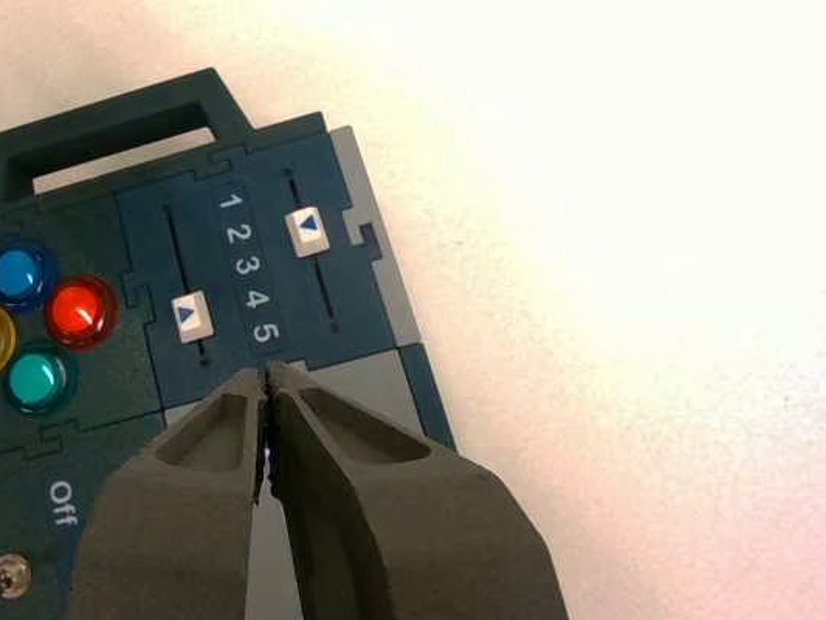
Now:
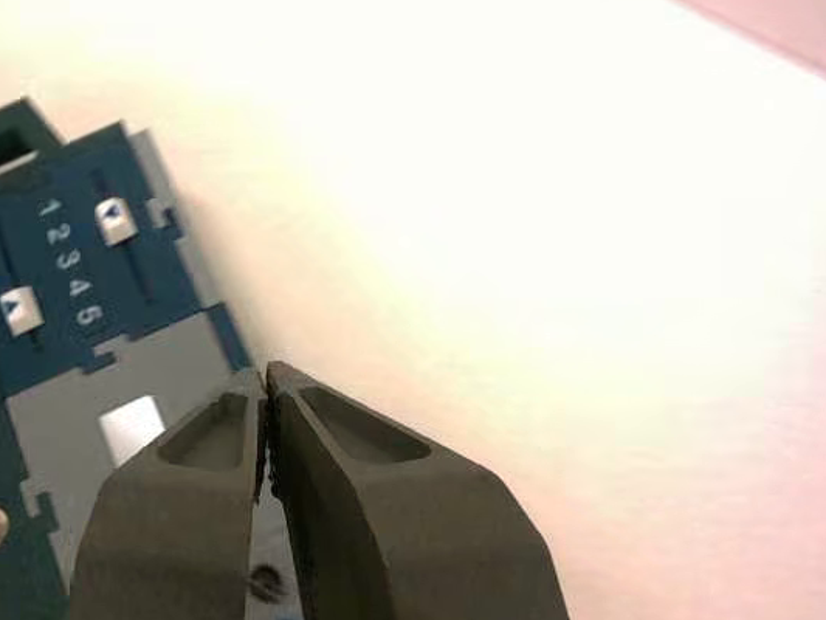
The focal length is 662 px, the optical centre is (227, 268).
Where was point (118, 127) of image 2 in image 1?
[316, 120]
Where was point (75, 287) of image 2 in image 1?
[252, 298]
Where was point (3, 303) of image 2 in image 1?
[177, 307]
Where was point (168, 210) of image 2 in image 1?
[366, 225]
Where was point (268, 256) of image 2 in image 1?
[438, 272]
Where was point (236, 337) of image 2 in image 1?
[431, 385]
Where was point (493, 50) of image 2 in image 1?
[735, 69]
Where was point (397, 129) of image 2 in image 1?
[605, 148]
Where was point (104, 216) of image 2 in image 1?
[299, 226]
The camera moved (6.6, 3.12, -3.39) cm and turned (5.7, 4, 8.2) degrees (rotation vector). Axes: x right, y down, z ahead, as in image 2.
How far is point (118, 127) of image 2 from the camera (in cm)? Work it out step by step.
In image 1: (316, 120)
Lens distortion: small
Corrected for the turn = (316, 120) rotated by (-5.7, -4, -8.2) degrees = (251, 181)
Shift in x = 251 − 118 = 133 px
Pixels from centre = 251 − 227 = 24 px
Depth = (focal length × move right − pixels from centre × move ahead) / shift = (662 × 6.6 − 24 × (-3.39)) / 133 = (4369.2 − (-81.36)) / 133 = 4450.56 / 133 = 33.5 cm
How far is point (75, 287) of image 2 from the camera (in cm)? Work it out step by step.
In image 1: (252, 298)
Lens distortion: small
Corrected for the turn = (252, 298) rotated by (-5.7, -4, -8.2) degrees = (215, 364)
Shift in x = 215 − 75 = 140 px
Pixels from centre = 215 − 227 = -12 px
Depth = (focal length × move right − pixels from centre × move ahead) / shift = (662 × 6.6 − (-12) × (-3.39)) / 140 = (4369.2 − 40.68) / 140 = 4328.52 / 140 = 30.9 cm
